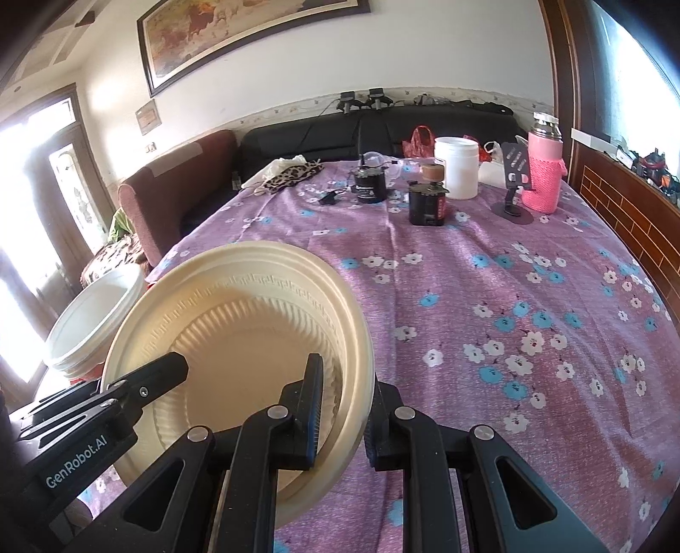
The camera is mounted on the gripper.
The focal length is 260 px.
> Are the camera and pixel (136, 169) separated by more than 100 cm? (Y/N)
Y
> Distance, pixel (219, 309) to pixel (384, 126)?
about 145.9 cm
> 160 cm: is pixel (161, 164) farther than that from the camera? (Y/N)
N
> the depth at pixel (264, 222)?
about 46.5 cm
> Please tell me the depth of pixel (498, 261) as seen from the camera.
about 28.1 cm
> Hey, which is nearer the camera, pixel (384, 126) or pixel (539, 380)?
pixel (539, 380)
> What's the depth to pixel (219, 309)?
about 15.3 cm
